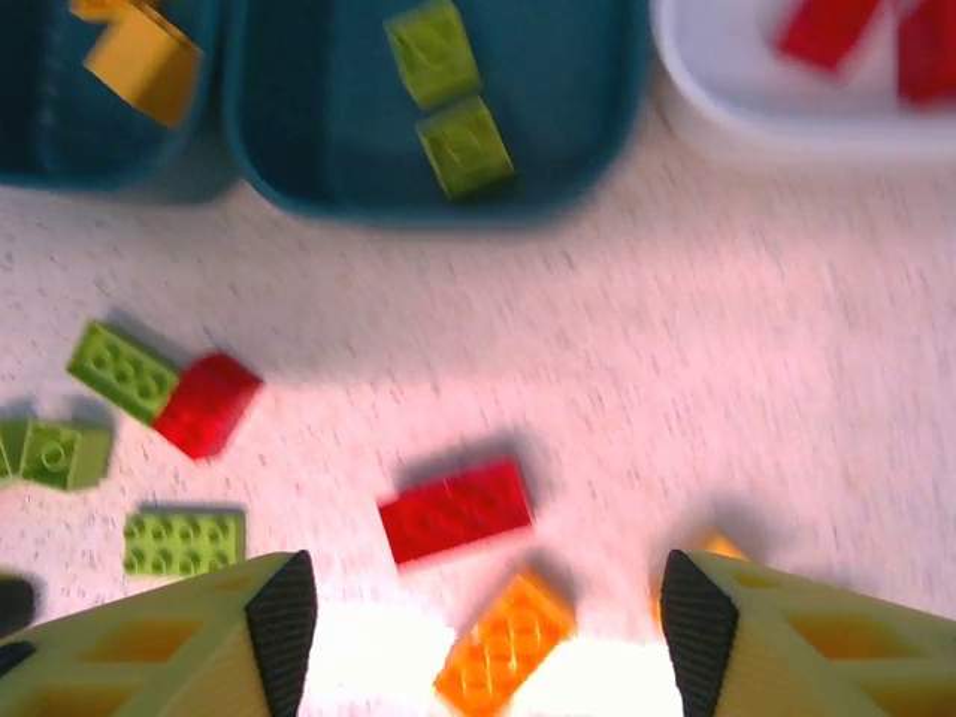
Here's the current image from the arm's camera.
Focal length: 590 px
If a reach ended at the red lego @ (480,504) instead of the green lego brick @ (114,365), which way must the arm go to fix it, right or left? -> left
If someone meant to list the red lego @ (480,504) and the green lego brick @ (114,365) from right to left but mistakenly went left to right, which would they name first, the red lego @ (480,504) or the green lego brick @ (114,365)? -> the green lego brick
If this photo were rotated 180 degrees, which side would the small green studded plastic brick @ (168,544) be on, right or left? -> right
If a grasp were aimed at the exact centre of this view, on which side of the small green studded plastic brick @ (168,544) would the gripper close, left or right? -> right
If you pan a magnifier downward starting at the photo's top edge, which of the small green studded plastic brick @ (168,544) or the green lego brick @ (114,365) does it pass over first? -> the green lego brick
